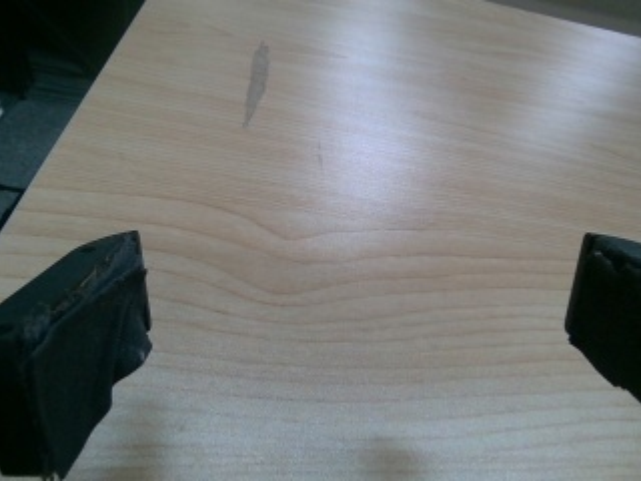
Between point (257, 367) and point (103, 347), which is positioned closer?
point (103, 347)

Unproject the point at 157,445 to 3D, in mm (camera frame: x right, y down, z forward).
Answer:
(-40, 51, 106)

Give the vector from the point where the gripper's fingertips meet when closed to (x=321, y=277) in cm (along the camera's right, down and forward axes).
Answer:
(-0.8, 0.7, 3.9)

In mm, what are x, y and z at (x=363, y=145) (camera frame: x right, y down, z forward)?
(21, -46, 212)

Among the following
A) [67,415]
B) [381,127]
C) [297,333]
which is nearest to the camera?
[67,415]

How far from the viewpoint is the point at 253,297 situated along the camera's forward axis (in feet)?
0.460

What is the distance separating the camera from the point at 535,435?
12.9 cm

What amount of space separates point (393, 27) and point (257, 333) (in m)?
0.285

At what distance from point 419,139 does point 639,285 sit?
0.166m

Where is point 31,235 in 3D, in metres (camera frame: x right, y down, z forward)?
(-0.094, -0.002, 0.138)

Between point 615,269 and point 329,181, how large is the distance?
124 mm

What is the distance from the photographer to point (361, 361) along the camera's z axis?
0.133 metres

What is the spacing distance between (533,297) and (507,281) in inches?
0.43

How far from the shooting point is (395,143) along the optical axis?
0.720 ft

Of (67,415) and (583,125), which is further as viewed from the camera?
(583,125)

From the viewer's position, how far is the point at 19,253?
0.132m

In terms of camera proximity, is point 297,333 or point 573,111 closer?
point 297,333

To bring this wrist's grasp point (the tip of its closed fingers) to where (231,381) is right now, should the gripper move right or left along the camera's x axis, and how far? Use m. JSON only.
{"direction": "left", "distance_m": 0.033}

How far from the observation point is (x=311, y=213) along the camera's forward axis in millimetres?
172

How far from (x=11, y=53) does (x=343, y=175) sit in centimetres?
131.7

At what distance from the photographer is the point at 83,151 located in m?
0.168

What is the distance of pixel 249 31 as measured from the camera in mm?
270

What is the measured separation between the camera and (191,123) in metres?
0.195

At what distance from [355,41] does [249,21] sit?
72 millimetres

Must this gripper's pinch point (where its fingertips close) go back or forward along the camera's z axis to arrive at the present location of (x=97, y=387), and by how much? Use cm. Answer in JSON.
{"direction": "back", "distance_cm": 4.0}

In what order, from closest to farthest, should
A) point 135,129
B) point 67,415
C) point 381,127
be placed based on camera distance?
point 67,415 < point 135,129 < point 381,127

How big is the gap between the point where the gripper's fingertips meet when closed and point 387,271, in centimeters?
5.1
